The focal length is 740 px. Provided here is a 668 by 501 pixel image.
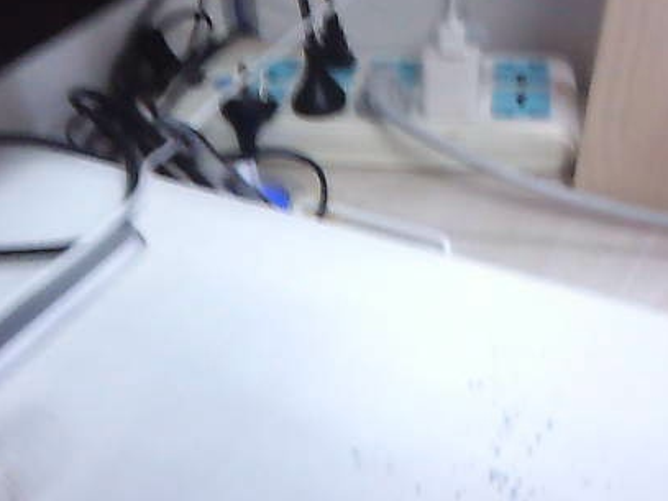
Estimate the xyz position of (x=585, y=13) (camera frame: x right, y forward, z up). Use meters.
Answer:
(0.165, 0.501, 0.156)

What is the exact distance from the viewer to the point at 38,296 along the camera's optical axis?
1.037 feet

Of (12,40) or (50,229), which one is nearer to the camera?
(12,40)

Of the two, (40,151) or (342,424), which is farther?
(40,151)

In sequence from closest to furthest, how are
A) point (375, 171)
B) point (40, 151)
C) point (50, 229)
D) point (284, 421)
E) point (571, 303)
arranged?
point (284, 421), point (571, 303), point (50, 229), point (40, 151), point (375, 171)

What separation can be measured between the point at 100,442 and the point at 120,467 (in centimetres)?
1.4

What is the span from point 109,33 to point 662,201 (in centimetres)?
36.7

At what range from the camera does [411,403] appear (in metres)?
0.27

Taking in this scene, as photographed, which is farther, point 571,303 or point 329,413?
point 571,303

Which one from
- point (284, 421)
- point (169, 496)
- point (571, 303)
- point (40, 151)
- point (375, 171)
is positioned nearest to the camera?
point (169, 496)

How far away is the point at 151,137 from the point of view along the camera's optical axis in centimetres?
43.4

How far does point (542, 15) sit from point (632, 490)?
36.2 cm

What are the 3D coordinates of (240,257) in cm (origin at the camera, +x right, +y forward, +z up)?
(-4.3, 34.0, -0.3)

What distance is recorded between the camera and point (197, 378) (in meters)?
0.29

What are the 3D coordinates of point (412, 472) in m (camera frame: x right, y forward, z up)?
(0.026, 0.251, -0.074)

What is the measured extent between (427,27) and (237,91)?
15.4cm

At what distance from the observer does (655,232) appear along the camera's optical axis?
420 mm

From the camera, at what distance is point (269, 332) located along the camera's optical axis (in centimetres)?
30.3

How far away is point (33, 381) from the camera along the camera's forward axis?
0.955ft

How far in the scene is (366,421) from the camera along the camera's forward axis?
0.27 metres

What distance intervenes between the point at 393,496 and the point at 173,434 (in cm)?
8.2

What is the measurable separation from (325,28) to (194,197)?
0.19 metres

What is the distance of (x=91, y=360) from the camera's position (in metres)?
0.30
